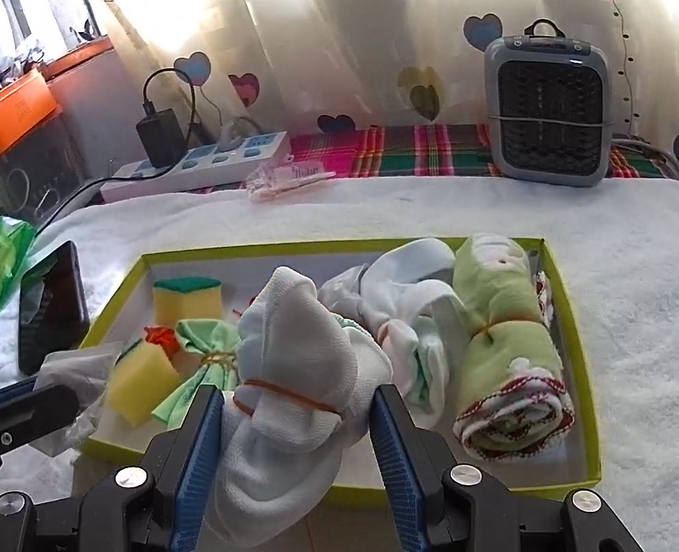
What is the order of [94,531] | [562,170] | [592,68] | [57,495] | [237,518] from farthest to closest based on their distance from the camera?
[562,170], [592,68], [57,495], [237,518], [94,531]

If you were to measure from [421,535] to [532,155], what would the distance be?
0.346 meters

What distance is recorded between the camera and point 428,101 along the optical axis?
0.471 metres

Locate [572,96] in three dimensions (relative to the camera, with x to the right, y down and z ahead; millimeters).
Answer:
(199, -149, 289)

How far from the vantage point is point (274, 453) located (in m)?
0.102

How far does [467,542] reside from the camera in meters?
0.062

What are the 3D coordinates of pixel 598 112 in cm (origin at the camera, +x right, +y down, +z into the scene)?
(22.1, -13.7, 28.5)

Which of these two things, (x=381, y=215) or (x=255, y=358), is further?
(x=381, y=215)

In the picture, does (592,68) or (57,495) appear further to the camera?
(592,68)

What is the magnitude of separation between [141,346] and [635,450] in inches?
10.65

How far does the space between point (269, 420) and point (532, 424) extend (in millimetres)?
117

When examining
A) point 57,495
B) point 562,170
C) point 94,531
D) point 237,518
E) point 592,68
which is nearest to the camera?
point 94,531

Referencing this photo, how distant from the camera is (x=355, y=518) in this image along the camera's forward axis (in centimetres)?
16.3

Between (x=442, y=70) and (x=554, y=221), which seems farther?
(x=442, y=70)

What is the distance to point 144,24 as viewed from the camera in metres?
0.422

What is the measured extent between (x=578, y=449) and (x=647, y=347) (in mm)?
99

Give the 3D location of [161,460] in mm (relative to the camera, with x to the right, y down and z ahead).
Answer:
(-38, 40, 79)

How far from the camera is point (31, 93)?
440 mm

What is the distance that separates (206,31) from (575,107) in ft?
1.381

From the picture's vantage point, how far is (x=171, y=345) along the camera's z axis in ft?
0.741

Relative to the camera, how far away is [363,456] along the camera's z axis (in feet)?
0.600

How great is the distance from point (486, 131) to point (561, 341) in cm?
34.5

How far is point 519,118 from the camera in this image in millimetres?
320
